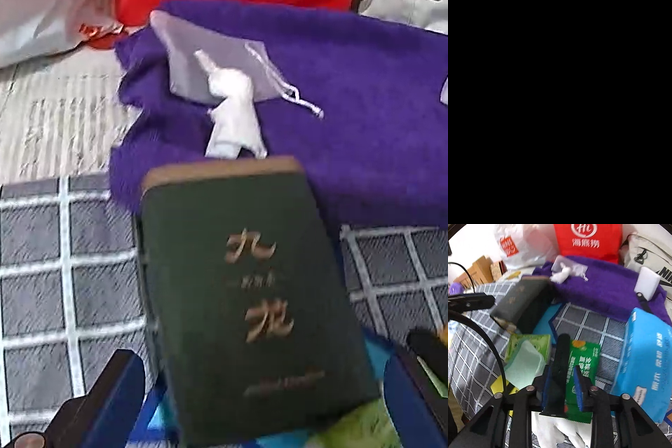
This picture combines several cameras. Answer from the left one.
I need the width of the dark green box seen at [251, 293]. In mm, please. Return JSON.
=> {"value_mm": 80}
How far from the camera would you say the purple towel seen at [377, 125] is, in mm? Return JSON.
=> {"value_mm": 318}
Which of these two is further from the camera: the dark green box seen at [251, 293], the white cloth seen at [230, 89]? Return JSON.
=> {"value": "white cloth"}
